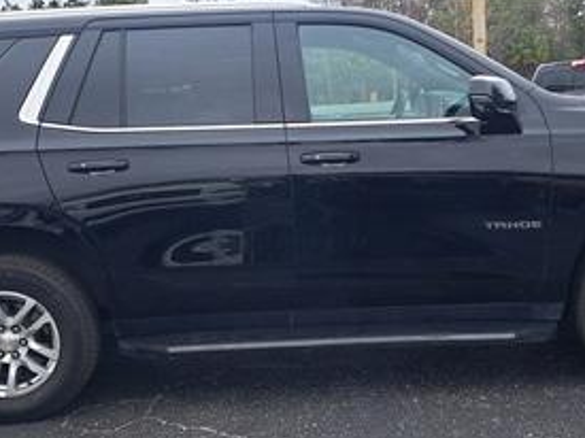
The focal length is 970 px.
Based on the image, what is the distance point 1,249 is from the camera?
4.70m

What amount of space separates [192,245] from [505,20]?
65719mm

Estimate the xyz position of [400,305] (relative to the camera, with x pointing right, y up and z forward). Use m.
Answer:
(0.53, -0.42, 4.76)

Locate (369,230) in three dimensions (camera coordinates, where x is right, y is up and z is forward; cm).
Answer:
(37, -6, 466)

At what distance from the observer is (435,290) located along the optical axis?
4.75 m

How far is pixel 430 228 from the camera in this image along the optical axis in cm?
467

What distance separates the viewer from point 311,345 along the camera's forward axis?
4707mm

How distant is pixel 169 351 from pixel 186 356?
92 millimetres

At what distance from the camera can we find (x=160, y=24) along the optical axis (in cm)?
480

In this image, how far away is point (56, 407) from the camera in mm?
4662

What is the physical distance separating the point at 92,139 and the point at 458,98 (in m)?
1.77

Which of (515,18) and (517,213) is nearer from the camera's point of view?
(517,213)

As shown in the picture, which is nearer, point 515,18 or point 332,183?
point 332,183

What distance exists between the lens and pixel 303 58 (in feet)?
15.6

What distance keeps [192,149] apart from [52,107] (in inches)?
27.9

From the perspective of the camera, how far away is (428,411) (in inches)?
180

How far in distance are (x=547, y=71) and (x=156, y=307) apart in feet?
40.2

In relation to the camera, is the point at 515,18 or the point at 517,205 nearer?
the point at 517,205

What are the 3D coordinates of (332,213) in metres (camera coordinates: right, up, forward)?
(0.19, 0.02, 4.63)

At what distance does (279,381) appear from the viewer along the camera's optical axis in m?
5.18

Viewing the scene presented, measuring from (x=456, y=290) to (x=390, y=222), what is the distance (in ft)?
1.59
